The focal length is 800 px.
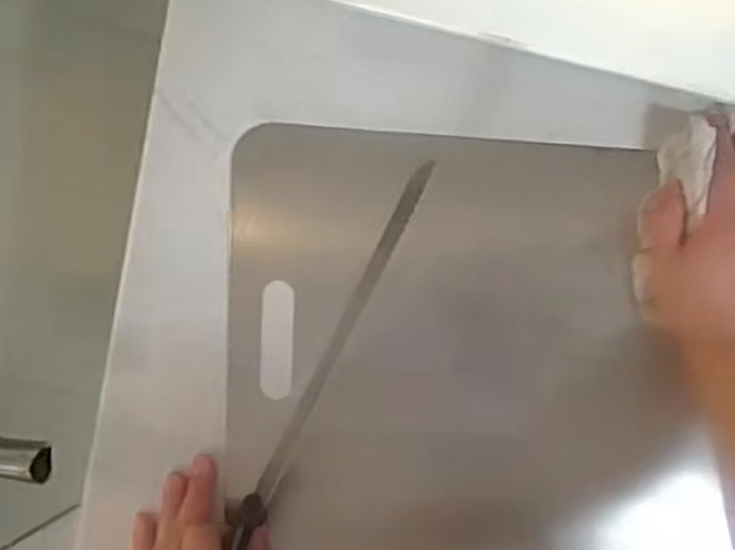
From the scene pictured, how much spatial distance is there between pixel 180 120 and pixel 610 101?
29.7cm

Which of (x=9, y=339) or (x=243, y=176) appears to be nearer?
(x=243, y=176)

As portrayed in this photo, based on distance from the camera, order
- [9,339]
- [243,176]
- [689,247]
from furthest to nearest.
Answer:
[9,339] > [243,176] > [689,247]

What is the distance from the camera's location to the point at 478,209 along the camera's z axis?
1.940 ft

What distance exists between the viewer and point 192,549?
21.41 inches

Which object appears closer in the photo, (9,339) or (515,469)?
(515,469)

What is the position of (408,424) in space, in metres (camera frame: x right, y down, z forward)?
(0.032, 0.111, 0.589)

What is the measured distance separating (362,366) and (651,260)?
223 millimetres

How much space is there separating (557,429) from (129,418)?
0.992ft

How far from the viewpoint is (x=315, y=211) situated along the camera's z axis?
59.8cm

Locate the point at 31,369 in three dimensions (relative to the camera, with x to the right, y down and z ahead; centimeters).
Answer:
(-70.9, 21.8, 191.2)

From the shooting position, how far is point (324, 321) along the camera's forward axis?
0.592 meters

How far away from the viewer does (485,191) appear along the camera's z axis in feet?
1.941

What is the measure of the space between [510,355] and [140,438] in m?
0.267

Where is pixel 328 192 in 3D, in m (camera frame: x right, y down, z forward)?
(-0.023, -0.057, 0.600)

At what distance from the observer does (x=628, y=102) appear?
56.6 centimetres

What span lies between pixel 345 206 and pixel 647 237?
0.218 meters

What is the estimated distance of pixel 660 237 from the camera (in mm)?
545

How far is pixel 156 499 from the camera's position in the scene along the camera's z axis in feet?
1.943

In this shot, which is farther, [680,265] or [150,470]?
[150,470]

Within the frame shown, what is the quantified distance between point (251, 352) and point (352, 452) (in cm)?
10.1

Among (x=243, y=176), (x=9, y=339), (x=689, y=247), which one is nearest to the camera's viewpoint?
(x=689, y=247)

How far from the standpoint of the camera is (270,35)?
1.903 ft
